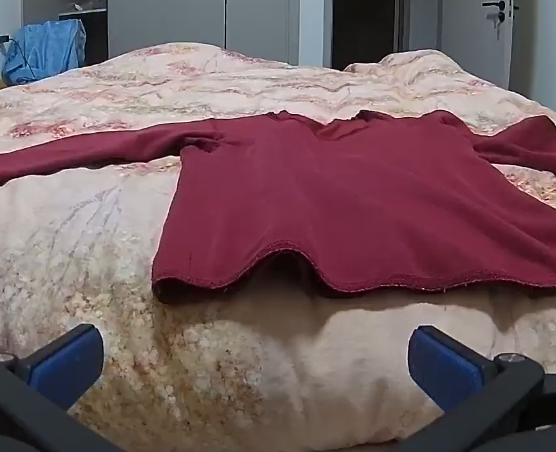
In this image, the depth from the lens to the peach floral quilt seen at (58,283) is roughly 0.322 m.
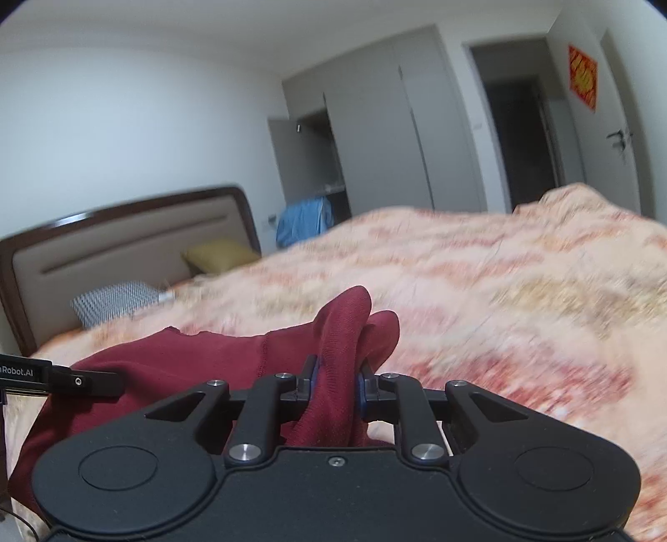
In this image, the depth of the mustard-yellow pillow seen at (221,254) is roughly 1.720 m.
